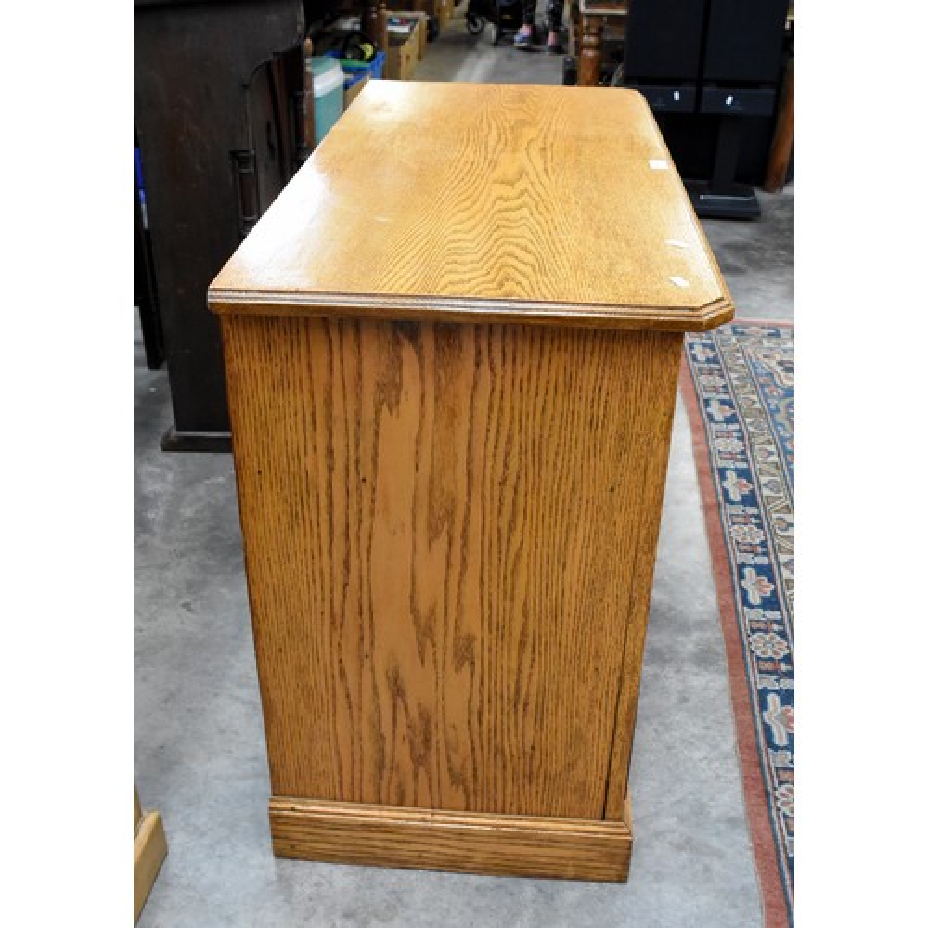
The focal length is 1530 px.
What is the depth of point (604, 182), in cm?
193.1
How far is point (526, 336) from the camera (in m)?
1.679
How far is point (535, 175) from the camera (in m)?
1.947
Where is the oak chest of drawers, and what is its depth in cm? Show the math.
Location: (461, 472)
Edges: (433, 862), (489, 88)
Apparent span = sqrt((489 - 433)**2 + (862 - 88)**2) = 776 px
Actual span ~ 92.0 cm
Distance from the camera = focal length * actual span / apparent span = 1530 * 92.0 / 776 = 181.4 cm
